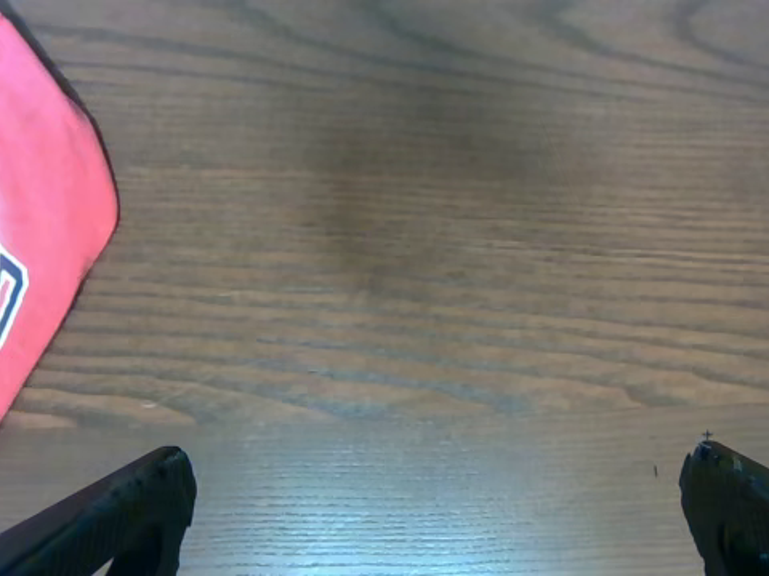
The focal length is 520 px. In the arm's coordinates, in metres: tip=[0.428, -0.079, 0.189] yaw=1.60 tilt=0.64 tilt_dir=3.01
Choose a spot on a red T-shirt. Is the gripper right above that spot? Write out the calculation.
Red T-shirt: at (16, 178)
Where the gripper would land: (395, 409)
Gap right in the image ≈ -0.199 m
Gap up in the image ≈ 0.117 m
Image right, in the arm's axes = (cos(yaw), sin(yaw)) = (cos(1.60), sin(1.60)) = (-0.029, 1.000)
Image up, in the arm's axes = (-sin(yaw), cos(yaw)) = (-1.000, -0.029)
Move = gap right · image right + gap up · image up = -0.199 · (-0.029, 1.000) + 0.117 · (-1.000, -0.029) = (-0.111, -0.202) m
Target = tip + move = (0.428, -0.079) + (-0.111, -0.202) = (0.317, -0.281) m
Distance to move = √((-0.111)² + (-0.202)²) = 0.230 m
Lined up (within 0.02 m)? 0.230 ≥ 0.02, so no
